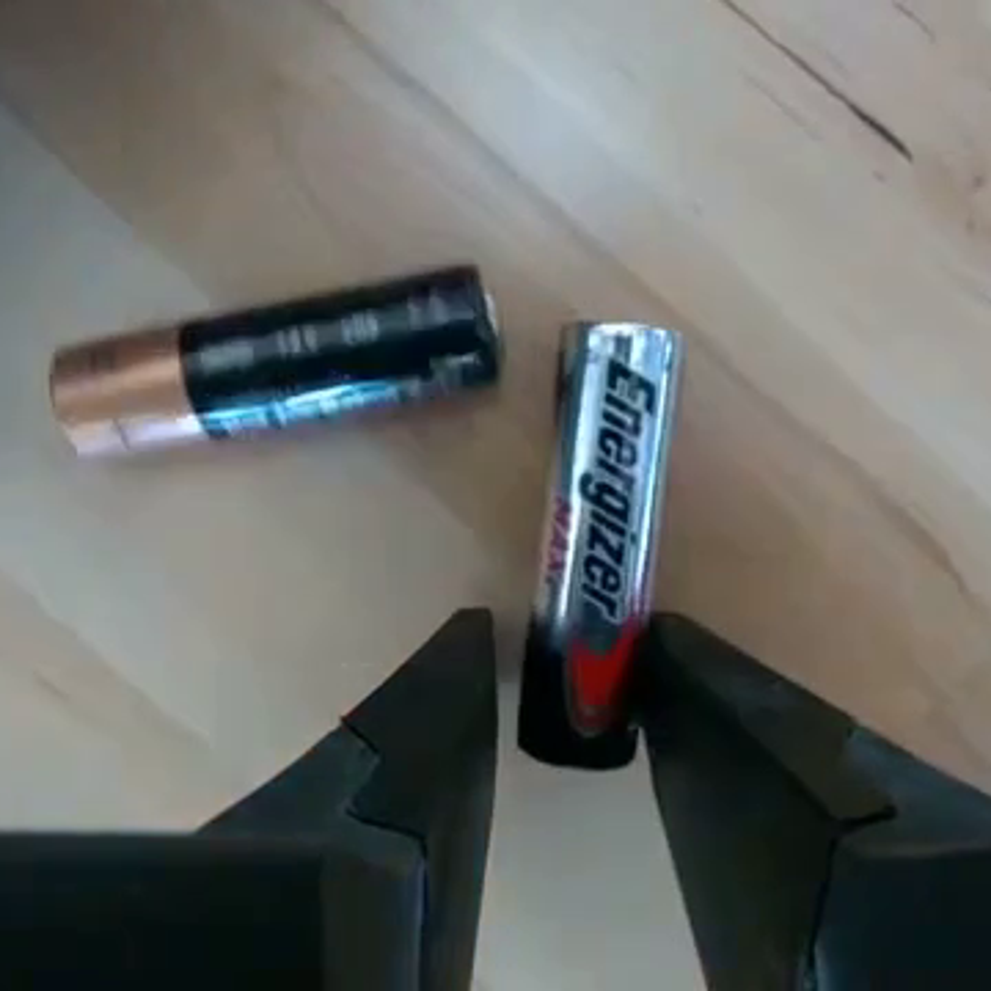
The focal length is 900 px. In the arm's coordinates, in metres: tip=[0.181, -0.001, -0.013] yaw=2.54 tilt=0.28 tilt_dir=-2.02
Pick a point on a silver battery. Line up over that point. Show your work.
Silver battery: at (598, 524)
Spot straight below the gripper: (573, 656)
Gap right in the image ≈ 0.002 m
Gap up in the image ≈ 0.017 m
Image right, in the arm's axes = (cos(yaw), sin(yaw)) = (cos(2.54), sin(2.54)) = (-0.824, 0.566)
Image up, in the arm's axes = (-sin(yaw), cos(yaw)) = (-0.566, -0.824)
Move = gap right × image right + gap up × image up = 0.002 × (-0.824, 0.566) + 0.017 × (-0.566, -0.824) = (-0.011, -0.013) m
Target = tip + move = (0.181, -0.001) + (-0.011, -0.013) = (0.170, -0.014) m
Length of the move = √((-0.011)² + (-0.013)²) = 0.017 m
Lined up already (within 0.02 m)? 0.017 < 0.02, so yes
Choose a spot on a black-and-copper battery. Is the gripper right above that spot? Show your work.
Black-and-copper battery: at (282, 359)
Spot straight below the gripper: (573, 656)
Gap right in the image ≈ -0.032 m
Gap up in the image ≈ 0.035 m
Image right, in the arm's axes = (cos(yaw), sin(yaw)) = (cos(2.54), sin(2.54)) = (-0.824, 0.566)
Image up, in the arm's axes = (-sin(yaw), cos(yaw)) = (-0.566, -0.824)
Move = gap right × image right + gap up × image up = -0.032 × (-0.824, 0.566) + 0.035 × (-0.566, -0.824) = (0.007, -0.047) m
Target = tip + move = (0.181, -0.001) + (0.007, -0.047) = (0.188, -0.048) m
Length of the move = √(0.007² + (-0.047)²) = 0.048 m
Lined up (within 0.02 m)? 0.048 ≥ 0.02, so no
